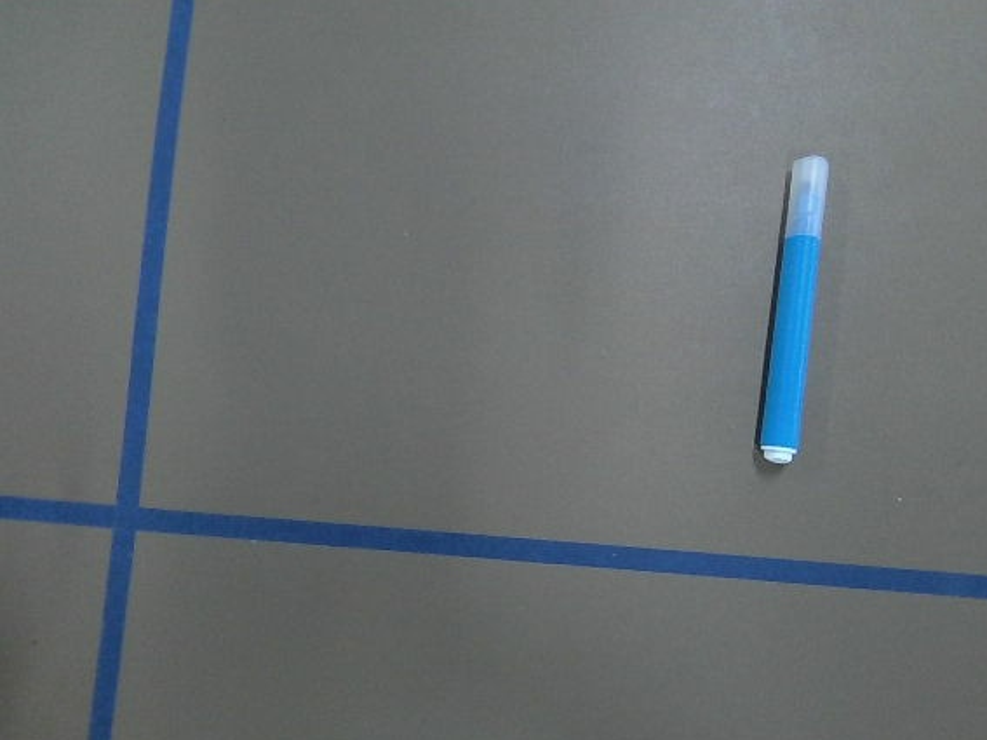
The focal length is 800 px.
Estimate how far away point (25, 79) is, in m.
0.368
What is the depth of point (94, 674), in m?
0.345
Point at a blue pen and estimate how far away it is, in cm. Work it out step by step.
Location: (784, 413)
Edges: (777, 462), (811, 155)
Span in the image = sqrt((811 - 777)**2 + (462 - 155)**2) = 309 px
Real span ~ 13.4 cm
Distance from the camera = focal length * real span / span in the image = 800 * 13.4 / 309 = 34.7 cm
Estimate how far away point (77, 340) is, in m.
0.358
